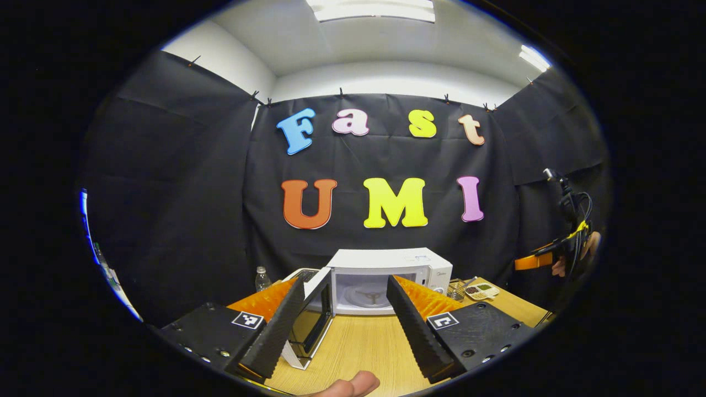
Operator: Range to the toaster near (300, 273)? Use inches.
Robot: Approx. 23.5 in.
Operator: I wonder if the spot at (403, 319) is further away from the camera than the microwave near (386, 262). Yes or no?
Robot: No.
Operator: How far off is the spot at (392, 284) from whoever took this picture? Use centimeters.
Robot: Approx. 12.9 cm.
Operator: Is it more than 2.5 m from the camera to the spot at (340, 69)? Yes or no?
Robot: No.
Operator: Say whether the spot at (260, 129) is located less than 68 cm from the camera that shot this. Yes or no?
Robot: No.
